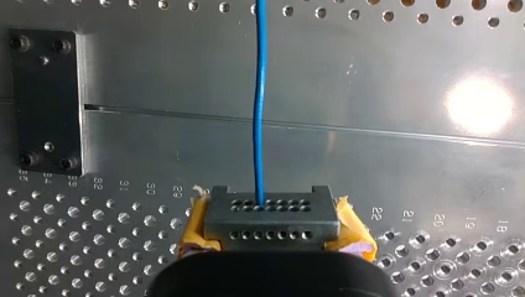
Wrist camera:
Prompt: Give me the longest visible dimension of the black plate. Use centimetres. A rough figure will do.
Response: 10

